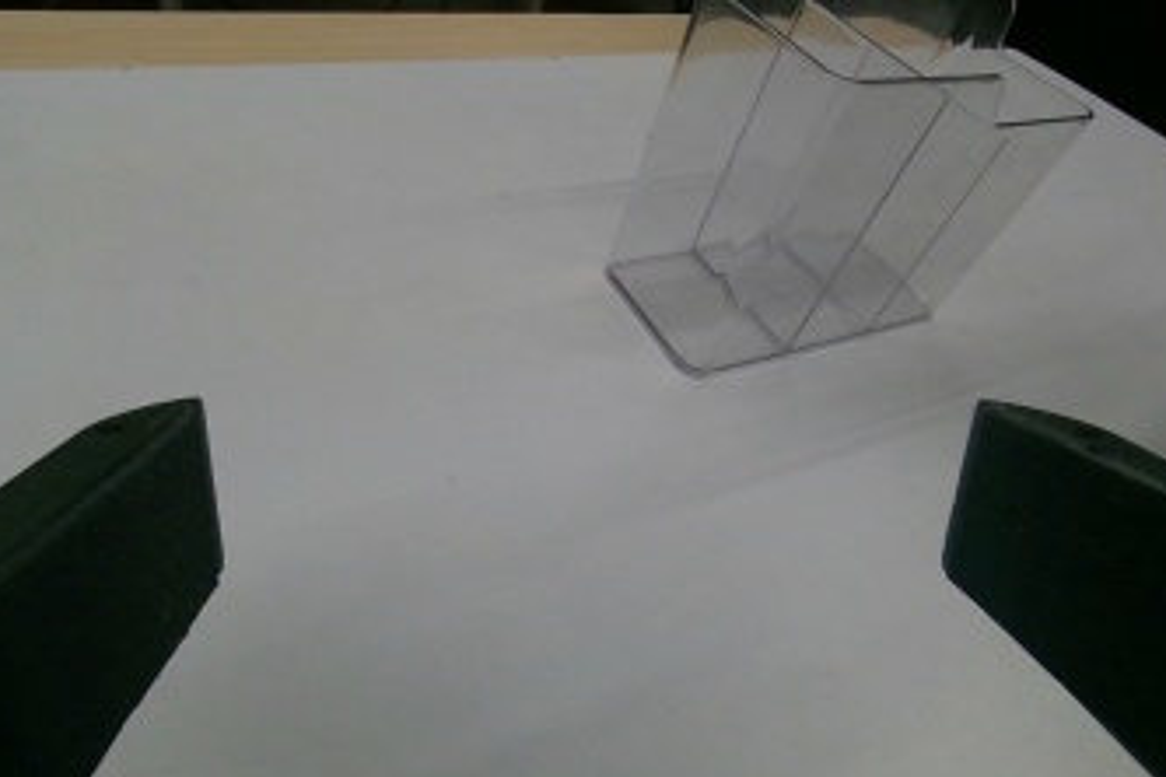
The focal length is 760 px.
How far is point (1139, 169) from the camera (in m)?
0.450
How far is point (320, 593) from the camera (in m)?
0.174
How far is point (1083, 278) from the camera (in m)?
0.348
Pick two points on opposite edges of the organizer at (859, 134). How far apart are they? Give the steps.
Physical size ≈ 13.1 cm
Opposite edges: (635, 187), (1031, 187)
Size in the image = 1031 − 635 = 396 px
